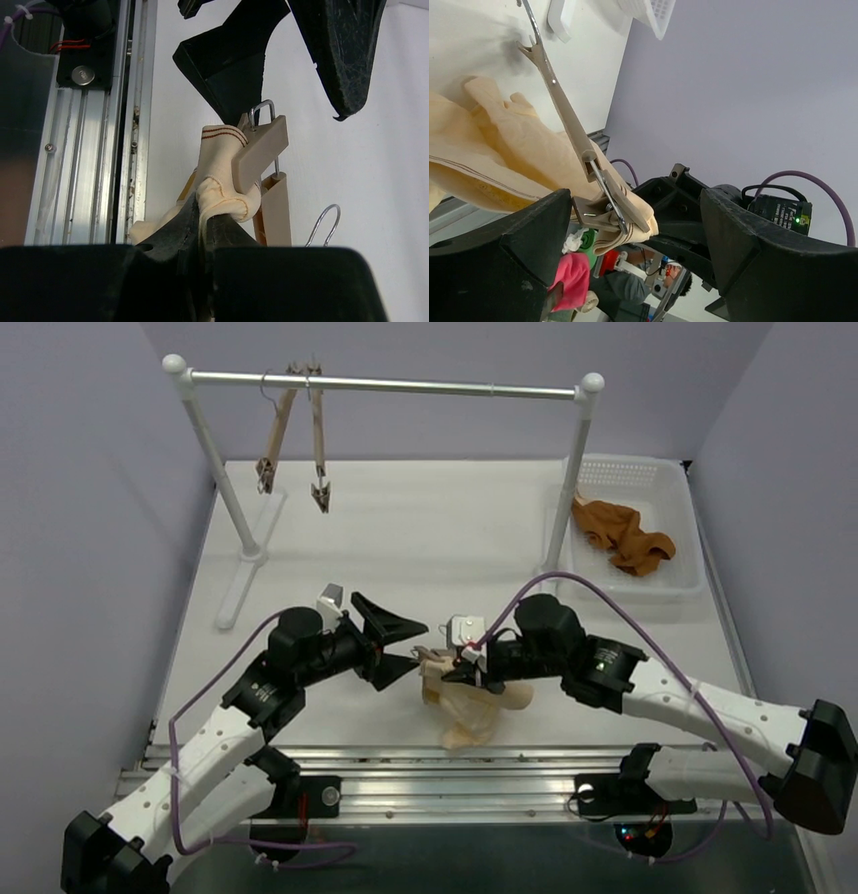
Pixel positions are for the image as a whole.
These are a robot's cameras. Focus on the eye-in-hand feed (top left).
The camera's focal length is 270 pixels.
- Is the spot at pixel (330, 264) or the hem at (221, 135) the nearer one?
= spot at pixel (330, 264)
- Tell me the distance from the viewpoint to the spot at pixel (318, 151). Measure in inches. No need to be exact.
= 15
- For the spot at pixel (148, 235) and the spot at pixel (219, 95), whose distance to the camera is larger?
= spot at pixel (148, 235)
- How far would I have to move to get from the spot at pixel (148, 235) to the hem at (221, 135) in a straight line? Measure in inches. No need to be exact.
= 8
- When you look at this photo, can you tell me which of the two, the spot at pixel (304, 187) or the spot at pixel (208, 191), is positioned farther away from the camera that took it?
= spot at pixel (304, 187)
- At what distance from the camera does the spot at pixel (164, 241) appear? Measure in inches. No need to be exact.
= 3
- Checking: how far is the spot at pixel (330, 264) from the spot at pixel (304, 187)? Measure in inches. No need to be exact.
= 14
